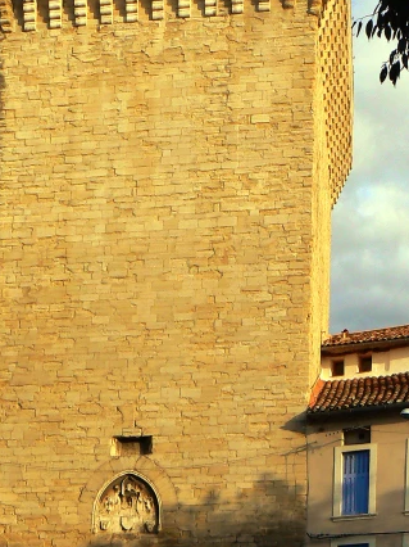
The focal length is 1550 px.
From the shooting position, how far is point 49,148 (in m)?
31.3

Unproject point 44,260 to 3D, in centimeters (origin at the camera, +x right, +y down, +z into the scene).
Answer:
(-316, -27, 3071)

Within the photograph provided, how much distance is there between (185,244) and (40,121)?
4.17 m

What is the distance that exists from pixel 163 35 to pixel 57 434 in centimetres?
830

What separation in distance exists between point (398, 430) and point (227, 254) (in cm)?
465

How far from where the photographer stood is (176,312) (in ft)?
97.6

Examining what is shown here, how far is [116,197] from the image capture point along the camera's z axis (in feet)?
101

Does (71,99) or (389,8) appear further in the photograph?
(71,99)

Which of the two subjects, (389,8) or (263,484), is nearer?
(389,8)

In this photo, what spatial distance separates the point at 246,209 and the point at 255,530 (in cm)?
609

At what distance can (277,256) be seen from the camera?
29520 millimetres

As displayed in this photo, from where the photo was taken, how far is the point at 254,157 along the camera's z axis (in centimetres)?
3015

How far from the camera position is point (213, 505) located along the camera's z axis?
2876 cm

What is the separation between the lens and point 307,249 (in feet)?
96.5

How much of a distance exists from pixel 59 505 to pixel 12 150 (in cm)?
724

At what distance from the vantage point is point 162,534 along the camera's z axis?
2908 centimetres

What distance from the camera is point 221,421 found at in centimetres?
2906

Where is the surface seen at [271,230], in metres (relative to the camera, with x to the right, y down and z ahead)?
(1.27, -0.82, 29.67)

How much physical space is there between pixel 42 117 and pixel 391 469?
395 inches

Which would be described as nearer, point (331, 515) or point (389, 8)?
point (389, 8)

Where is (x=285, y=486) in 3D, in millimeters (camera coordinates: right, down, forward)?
(1481, 3889, 28552)
